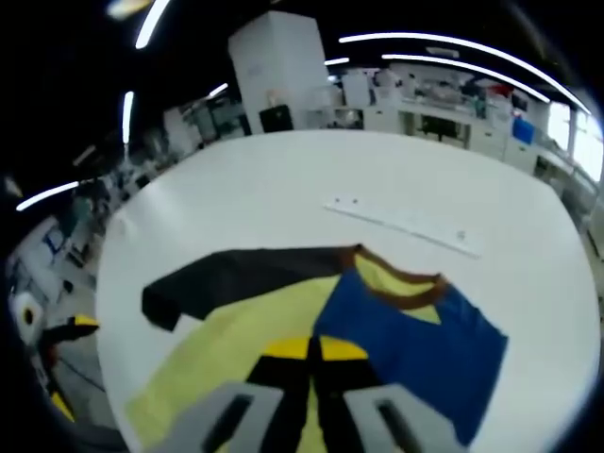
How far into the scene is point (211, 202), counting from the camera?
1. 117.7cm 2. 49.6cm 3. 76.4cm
2
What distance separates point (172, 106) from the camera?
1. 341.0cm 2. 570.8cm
1
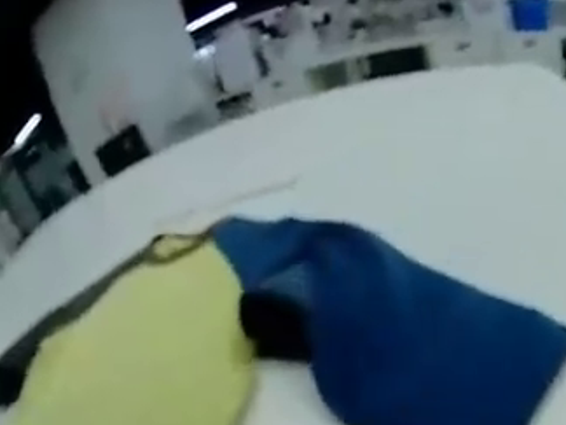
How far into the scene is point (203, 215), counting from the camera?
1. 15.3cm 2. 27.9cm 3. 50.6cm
3
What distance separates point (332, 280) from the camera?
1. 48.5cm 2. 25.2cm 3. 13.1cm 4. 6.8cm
2
